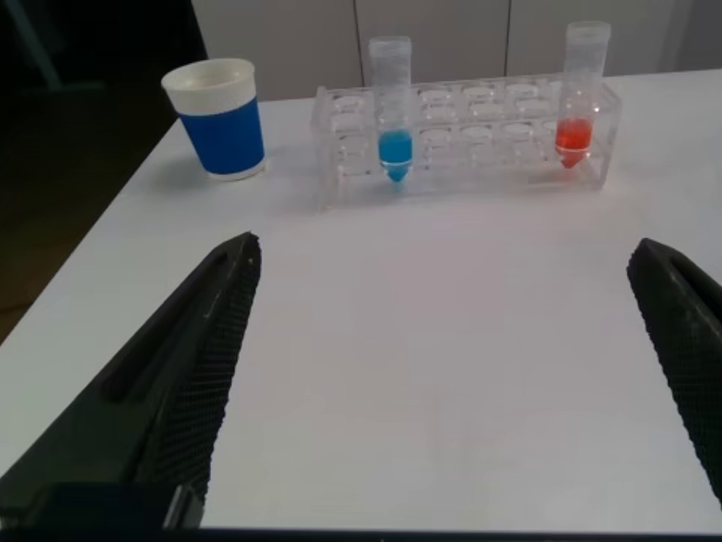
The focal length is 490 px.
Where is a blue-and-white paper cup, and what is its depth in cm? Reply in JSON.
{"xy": [212, 89], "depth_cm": 39.3}
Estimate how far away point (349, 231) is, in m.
0.39
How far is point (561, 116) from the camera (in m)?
0.38
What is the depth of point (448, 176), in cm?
41.6
